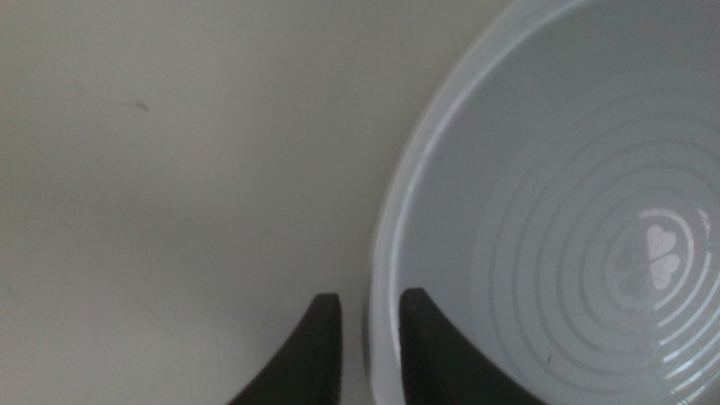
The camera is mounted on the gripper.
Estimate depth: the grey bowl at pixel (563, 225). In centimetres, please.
15.9 cm
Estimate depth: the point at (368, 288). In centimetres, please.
14.1 cm
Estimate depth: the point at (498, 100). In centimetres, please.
14.7 cm
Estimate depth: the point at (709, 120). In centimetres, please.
16.6 cm
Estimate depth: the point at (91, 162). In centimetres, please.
11.7 cm
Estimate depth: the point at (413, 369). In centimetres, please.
9.9 cm
